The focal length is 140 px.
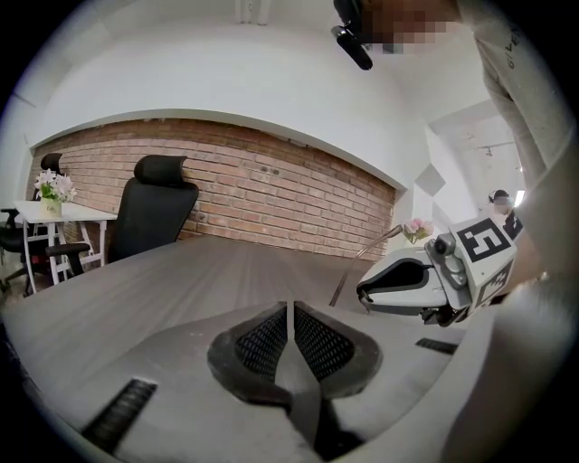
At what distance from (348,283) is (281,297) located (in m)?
0.26

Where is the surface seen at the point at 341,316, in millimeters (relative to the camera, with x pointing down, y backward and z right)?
(52, -73, 31)

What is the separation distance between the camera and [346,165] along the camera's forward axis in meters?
0.93

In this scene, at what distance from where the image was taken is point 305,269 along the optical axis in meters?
0.47

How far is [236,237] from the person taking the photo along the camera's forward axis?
76.4 centimetres

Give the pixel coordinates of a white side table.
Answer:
(42, 220)

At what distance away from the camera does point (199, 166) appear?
676mm

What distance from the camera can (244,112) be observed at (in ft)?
1.94

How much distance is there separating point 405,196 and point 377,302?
129.4 cm

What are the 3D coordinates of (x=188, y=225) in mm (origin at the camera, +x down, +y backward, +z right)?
(-32, -685, -600)

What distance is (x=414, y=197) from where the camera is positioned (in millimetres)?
910

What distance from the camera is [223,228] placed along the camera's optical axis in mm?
740

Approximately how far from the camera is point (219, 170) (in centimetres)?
71.1

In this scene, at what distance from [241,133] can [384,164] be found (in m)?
1.03

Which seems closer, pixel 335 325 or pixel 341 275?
pixel 335 325

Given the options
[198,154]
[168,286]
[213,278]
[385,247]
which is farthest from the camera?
[385,247]

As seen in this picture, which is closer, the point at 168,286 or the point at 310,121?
the point at 168,286

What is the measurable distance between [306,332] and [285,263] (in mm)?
418

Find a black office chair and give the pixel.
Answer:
(155,203)
